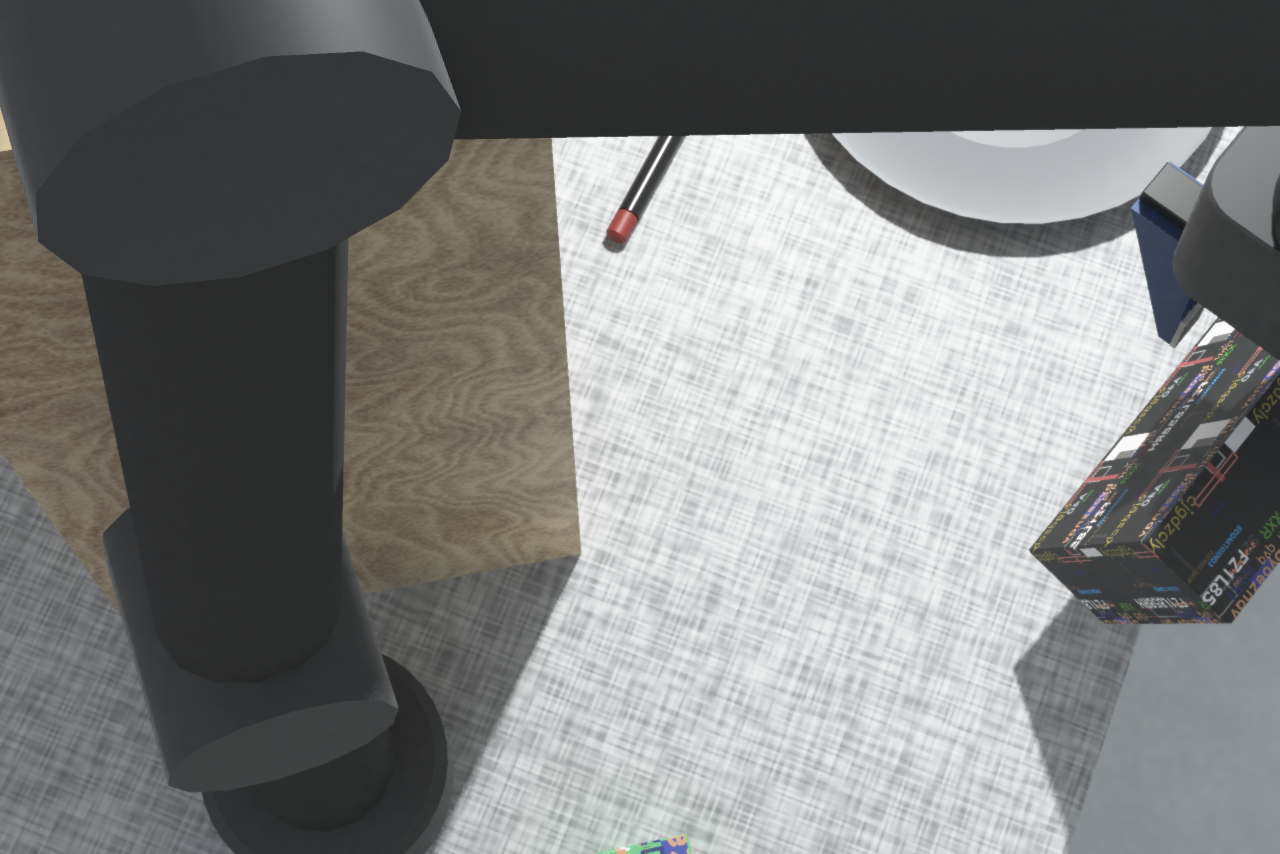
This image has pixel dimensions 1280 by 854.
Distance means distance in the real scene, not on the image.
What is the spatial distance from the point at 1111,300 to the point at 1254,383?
0.452 feet

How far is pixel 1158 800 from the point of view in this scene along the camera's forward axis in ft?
5.50

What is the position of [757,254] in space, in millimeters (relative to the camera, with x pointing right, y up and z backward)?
(44, 65, -900)

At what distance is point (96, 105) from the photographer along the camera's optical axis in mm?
321

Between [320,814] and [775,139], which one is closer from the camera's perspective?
[320,814]

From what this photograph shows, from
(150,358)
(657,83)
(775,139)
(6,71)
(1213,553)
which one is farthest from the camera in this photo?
(775,139)

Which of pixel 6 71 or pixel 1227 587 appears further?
pixel 1227 587

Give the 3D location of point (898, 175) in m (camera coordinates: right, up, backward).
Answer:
(0.097, 0.094, -0.895)

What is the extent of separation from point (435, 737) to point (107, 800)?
121 mm

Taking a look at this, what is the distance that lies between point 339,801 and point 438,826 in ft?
0.21

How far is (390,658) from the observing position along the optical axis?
814mm

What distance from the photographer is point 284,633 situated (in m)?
0.58

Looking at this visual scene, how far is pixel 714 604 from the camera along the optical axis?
2.798ft

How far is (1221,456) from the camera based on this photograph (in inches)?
29.23

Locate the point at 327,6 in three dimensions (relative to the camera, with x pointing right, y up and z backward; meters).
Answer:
(-0.043, 0.057, -0.326)

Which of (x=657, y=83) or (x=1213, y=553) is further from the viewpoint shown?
(x=1213, y=553)

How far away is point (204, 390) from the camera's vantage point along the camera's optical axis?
17.30 inches

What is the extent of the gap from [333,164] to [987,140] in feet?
1.94

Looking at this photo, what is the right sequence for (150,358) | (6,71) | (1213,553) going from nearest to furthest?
(6,71) < (150,358) < (1213,553)

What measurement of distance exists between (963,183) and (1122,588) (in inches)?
7.43

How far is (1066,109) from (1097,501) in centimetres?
36.6

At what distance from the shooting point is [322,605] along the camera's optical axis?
58.8 centimetres

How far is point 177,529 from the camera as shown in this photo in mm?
513
